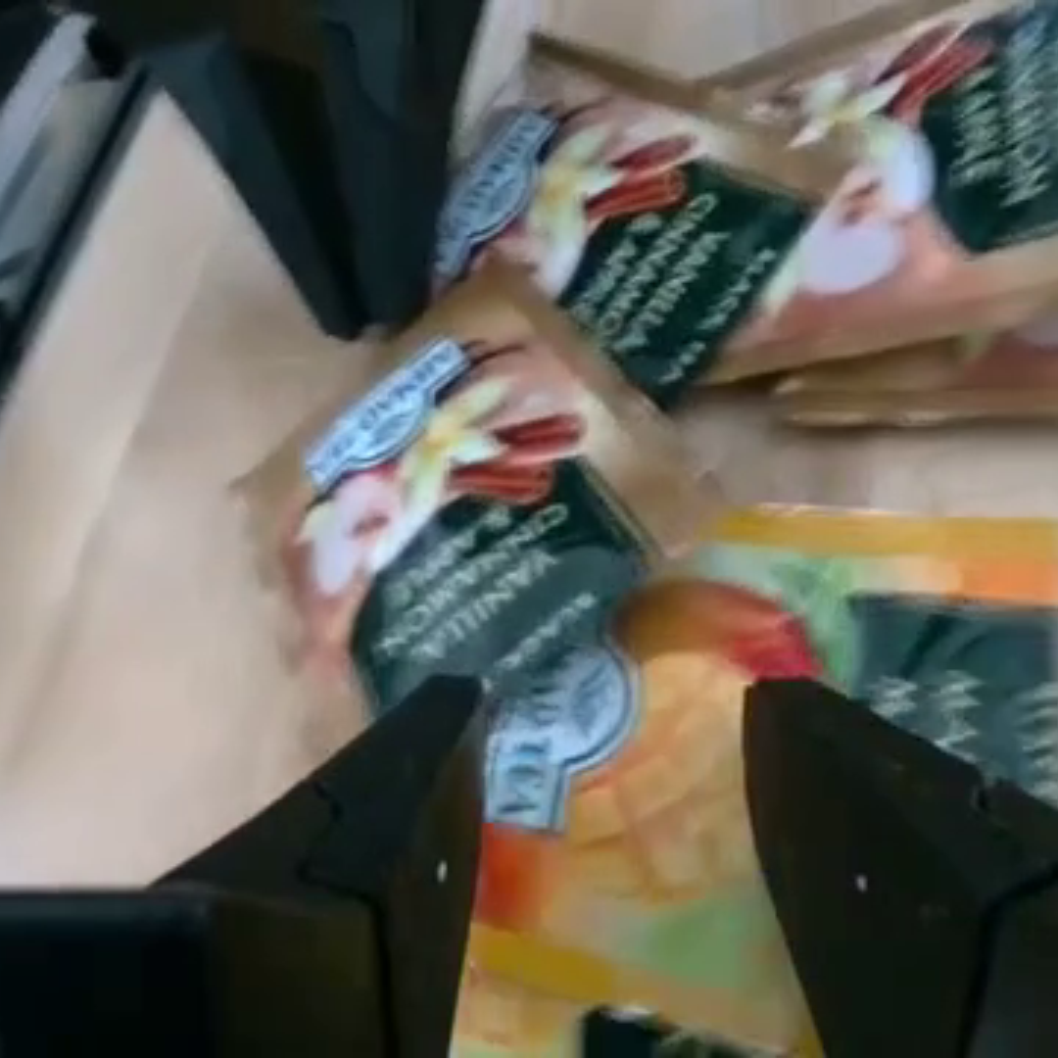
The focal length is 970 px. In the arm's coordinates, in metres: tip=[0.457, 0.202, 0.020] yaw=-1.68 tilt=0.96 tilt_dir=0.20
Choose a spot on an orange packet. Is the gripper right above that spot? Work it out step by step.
Orange packet: at (686, 768)
Spot straight below the gripper: (641, 720)
Gap right in the picture: about 0.005 m
Gap up in the picture: about -0.007 m
Picture right, in the arm's axes = (cos(yaw), sin(yaw)) = (cos(-1.68), sin(-1.68)) = (-0.109, -0.994)
Picture up, in the arm's axes = (-sin(yaw), cos(yaw)) = (0.994, -0.109)
Move = gap right * picture right + gap up * picture up = 0.005 * (-0.109, -0.994) + (-0.007) * (0.994, -0.109) = (-0.008, -0.004) m
New position = tip + move = (0.457, 0.202) + (-0.008, -0.004) = (0.449, 0.198) m
Length of the move = sqrt((-0.008)^2 + (-0.004)^2) = 0.009 m
Lined up (within 0.02 m)? 0.009 < 0.02, so yes
